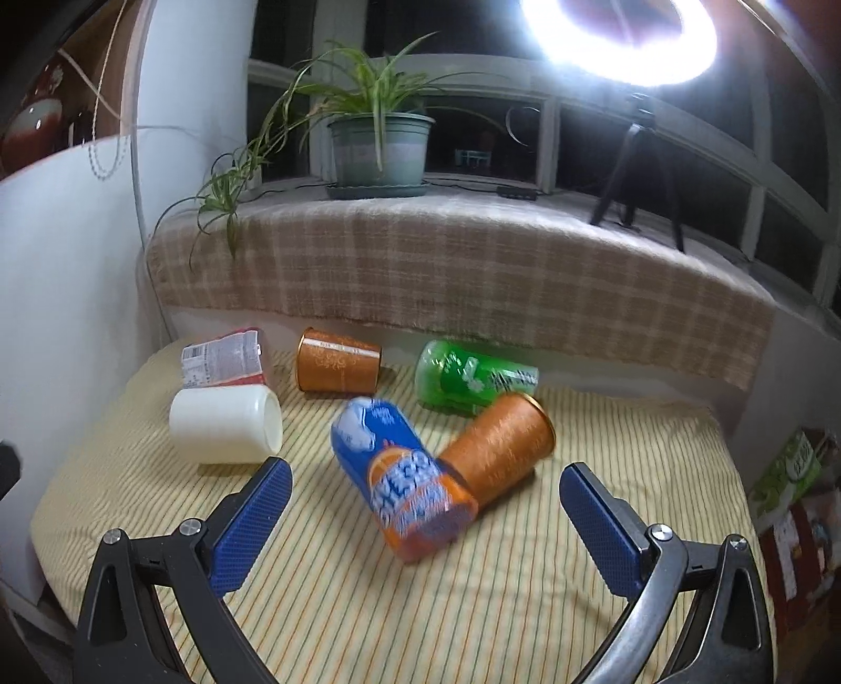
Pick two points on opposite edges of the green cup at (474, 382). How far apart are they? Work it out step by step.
Physical size: about 5.8 cm
Edges: (466, 411), (483, 354)
Size in pixels = sqrt((483 - 466)^2 + (411 - 354)^2) = 59 px
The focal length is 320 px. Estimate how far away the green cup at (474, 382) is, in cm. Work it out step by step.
Depth = focal length * physical size / size in pixels = 320 * 5.8 / 59 = 31.5 cm
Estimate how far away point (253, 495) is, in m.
0.08
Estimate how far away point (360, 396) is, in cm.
34.9
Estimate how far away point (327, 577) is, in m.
0.19
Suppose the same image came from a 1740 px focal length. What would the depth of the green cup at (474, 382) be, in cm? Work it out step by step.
Depth = focal length * physical size / size in pixels = 1740 * 5.8 / 59 = 171.1 cm
